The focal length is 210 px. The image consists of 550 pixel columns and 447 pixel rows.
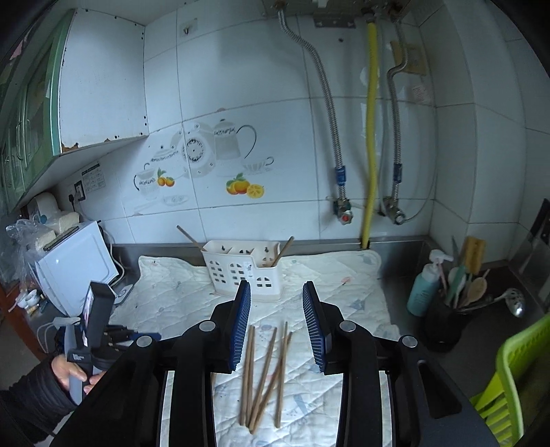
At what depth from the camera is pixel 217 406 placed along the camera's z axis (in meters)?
0.272

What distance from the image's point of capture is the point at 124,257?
0.715 metres

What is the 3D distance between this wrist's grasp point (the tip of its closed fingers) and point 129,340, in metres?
0.311

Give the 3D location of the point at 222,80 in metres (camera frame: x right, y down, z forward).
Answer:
(-0.126, -0.377, 0.408)

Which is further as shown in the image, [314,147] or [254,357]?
[314,147]

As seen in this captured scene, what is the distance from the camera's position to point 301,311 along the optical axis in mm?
480

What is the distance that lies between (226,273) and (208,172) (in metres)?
0.266

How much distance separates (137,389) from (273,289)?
18.71 inches

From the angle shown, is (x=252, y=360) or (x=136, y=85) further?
(x=136, y=85)

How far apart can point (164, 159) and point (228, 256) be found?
13.39 inches

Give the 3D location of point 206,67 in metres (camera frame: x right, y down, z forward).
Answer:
(-0.172, -0.421, 0.394)

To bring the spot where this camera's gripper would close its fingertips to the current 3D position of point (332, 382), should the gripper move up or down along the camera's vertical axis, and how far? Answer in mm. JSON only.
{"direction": "down", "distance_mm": 227}

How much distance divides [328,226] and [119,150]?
703 millimetres

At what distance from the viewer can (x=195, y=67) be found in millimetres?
394

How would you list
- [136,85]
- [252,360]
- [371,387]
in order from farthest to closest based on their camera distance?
[136,85], [252,360], [371,387]

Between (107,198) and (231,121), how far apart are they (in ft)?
1.882

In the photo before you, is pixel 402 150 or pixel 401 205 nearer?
pixel 402 150

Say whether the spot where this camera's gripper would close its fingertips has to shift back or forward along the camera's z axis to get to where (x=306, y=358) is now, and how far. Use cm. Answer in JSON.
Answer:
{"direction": "forward", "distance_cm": 22.8}

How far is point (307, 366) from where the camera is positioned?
1.116ft

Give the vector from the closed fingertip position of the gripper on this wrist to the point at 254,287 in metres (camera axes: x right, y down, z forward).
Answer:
(-0.050, 0.095, 0.383)

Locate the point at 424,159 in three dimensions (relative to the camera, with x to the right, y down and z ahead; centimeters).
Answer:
(37.8, -18.8, 41.3)

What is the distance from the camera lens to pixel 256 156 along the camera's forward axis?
48.8 cm

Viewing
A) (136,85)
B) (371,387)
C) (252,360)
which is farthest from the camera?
(136,85)

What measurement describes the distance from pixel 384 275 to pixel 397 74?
0.542m

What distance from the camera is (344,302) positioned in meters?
0.479

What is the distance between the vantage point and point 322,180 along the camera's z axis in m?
0.488

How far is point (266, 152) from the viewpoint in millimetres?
480
